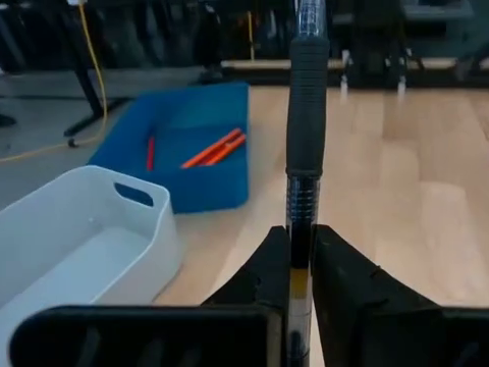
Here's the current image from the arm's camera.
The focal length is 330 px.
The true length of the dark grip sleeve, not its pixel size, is 4 centimeters.
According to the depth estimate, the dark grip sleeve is 9 centimeters from the camera.
